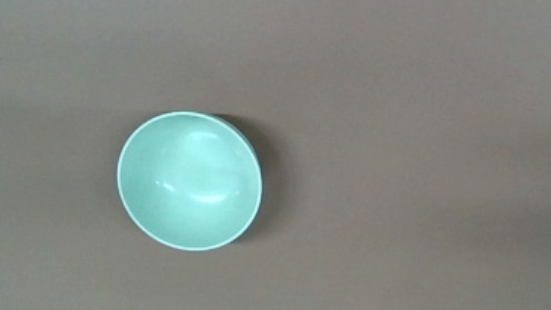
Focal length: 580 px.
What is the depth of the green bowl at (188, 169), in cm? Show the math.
True size ≈ 13.2 cm
Edges: (118, 181), (261, 181)
Apparent size = 261 - 118 = 143 px
Depth = focal length × true size / apparent size = 580 × 13.2 / 143 = 53.5 cm
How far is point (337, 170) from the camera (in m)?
0.575
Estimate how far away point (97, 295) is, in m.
0.618
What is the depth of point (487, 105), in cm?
55.4
